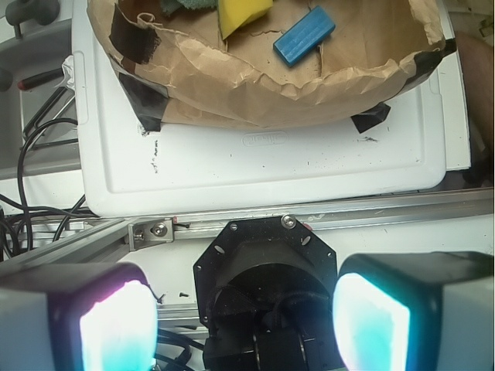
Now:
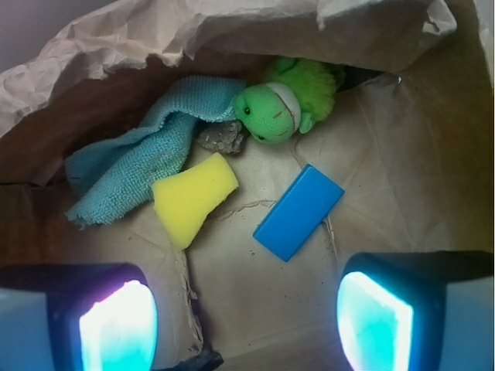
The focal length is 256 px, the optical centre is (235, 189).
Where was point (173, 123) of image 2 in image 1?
out of view
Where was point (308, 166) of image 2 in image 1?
[317, 6]
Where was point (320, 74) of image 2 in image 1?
out of view
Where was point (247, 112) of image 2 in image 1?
out of view
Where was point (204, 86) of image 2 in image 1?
out of view
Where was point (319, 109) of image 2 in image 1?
out of view
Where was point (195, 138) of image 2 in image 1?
out of view
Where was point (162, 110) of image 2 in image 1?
out of view
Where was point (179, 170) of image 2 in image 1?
out of view
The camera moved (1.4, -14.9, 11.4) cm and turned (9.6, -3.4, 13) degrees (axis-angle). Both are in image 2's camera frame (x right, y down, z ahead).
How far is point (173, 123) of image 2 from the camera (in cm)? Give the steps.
Same point in image 1: out of view, so can't triangulate
Depth ≈ 15.3 cm
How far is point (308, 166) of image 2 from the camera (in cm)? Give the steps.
Same point in image 1: (317, 6)
Lens distortion: too large to triangulate
Depth ≈ 17.0 cm
